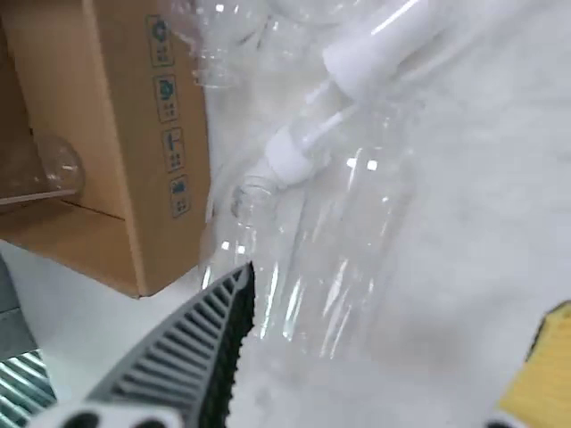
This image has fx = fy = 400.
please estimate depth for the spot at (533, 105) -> 13.3 cm
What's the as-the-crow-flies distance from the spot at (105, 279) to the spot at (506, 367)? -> 18.6 cm
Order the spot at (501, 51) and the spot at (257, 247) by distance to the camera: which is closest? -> the spot at (501, 51)
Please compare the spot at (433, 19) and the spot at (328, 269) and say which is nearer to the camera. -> the spot at (433, 19)
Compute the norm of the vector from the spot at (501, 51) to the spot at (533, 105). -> 2.1 cm
